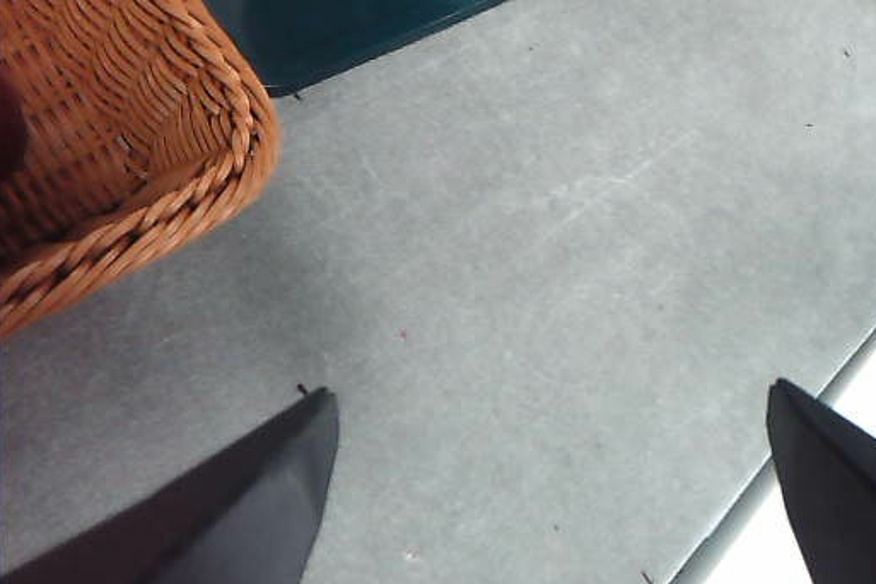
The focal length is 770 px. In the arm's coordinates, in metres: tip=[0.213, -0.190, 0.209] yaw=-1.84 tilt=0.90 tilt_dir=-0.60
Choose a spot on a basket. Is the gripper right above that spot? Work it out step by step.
Basket: pixel (116, 84)
Spot straight below the gripper: (360, 528)
Gap right in the picture ≈ -0.107 m
Gap up in the picture ≈ 0.139 m
Picture right, in the arm's axes = (cos(yaw), sin(yaw)) = (cos(-1.84), sin(-1.84)) = (-0.266, -0.964)
Picture up, in the arm's axes = (-sin(yaw), cos(yaw)) = (0.964, -0.266)
Move = gap right × picture right + gap up × picture up = -0.107 × (-0.266, -0.964) + 0.139 × (0.964, -0.266) = (0.162, 0.066) m
Goal = tip + move = (0.213, -0.190) + (0.162, 0.066) = (0.375, -0.124) m
Length of the move = √(0.162² + 0.066²) = 0.175 m
Lined up (within 0.02 m)? 0.175 ≥ 0.02, so no
